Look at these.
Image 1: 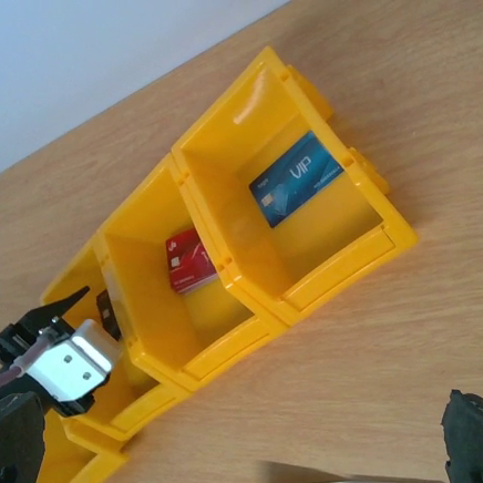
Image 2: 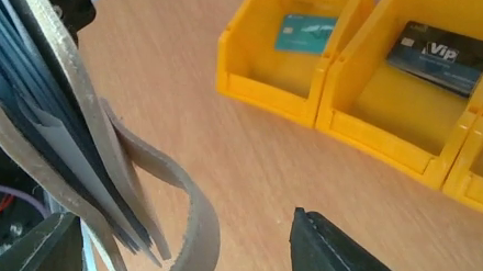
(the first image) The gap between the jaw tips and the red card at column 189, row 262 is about 35.0 cm.
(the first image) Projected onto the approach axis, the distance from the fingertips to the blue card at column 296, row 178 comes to 31.3 cm.
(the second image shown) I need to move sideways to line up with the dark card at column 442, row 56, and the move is 25.7 cm right.
